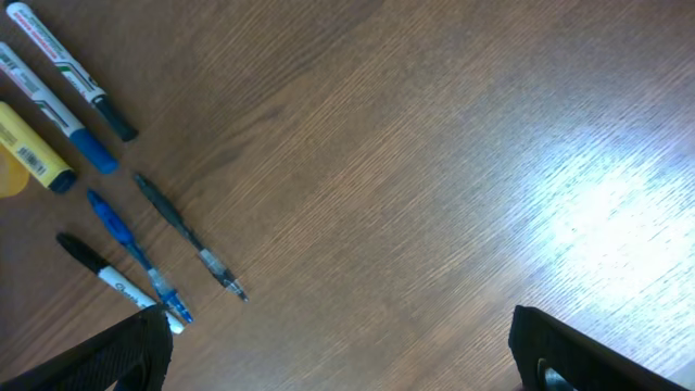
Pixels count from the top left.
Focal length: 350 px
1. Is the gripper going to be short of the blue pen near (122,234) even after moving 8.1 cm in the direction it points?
yes
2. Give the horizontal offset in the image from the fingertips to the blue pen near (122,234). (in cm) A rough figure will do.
19 cm to the left
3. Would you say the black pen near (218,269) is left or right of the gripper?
left
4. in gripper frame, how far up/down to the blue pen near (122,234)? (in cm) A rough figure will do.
8 cm down
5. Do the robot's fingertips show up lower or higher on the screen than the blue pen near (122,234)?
lower
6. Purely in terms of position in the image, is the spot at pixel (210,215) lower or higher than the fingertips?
higher
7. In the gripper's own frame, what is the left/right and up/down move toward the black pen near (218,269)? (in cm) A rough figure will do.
11 cm to the left; 12 cm down
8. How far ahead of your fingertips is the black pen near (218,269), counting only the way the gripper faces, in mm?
179 mm
